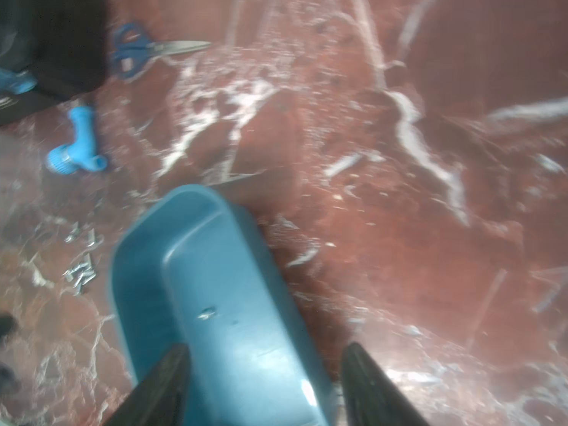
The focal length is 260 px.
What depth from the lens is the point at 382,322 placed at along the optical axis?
0.220 m

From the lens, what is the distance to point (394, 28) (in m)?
0.223

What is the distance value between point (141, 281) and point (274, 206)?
17.8 centimetres

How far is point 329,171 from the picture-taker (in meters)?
0.240

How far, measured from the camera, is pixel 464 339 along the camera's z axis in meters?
0.200

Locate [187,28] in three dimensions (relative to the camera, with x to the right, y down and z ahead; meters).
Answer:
(-0.121, -0.214, 0.307)

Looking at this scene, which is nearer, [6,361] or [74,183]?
[74,183]

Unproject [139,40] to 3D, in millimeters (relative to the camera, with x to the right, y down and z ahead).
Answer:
(-199, -219, 331)

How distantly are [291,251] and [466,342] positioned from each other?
146 millimetres

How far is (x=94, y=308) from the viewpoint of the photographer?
35.6 centimetres

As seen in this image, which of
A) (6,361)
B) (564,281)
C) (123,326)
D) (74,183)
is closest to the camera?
(564,281)

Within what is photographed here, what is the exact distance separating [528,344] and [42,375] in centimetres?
63.1

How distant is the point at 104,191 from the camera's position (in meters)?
0.357

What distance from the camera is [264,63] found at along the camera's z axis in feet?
0.875

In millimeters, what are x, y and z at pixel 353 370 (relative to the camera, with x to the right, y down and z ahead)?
(22, 47, 85)

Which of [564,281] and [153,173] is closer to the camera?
[564,281]

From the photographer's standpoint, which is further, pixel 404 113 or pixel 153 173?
pixel 153 173

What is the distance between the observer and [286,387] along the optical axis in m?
0.244

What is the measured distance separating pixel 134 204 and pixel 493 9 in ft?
1.318

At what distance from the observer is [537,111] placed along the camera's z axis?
19.0cm

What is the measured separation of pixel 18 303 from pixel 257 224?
20.36 inches

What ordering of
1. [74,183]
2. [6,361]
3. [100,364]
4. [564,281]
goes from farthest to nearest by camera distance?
1. [6,361]
2. [74,183]
3. [100,364]
4. [564,281]

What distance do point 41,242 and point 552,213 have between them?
0.648 metres
